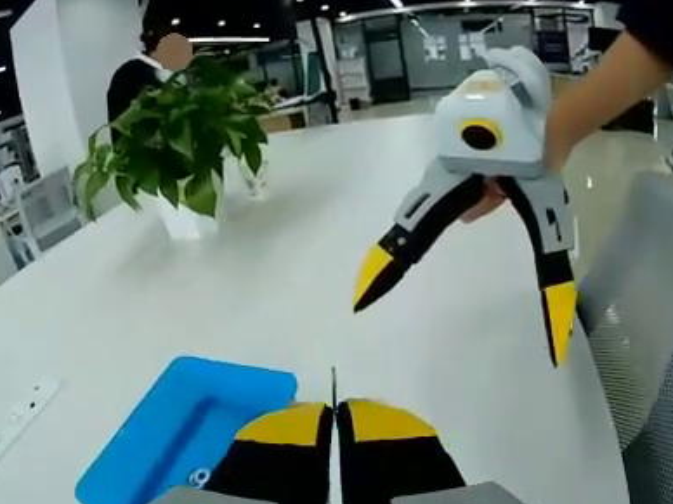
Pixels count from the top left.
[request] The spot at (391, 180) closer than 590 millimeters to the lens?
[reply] no
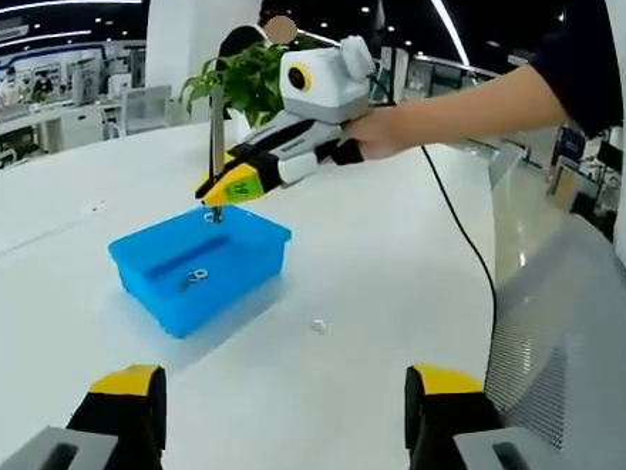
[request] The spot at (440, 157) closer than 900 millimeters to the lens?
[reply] no
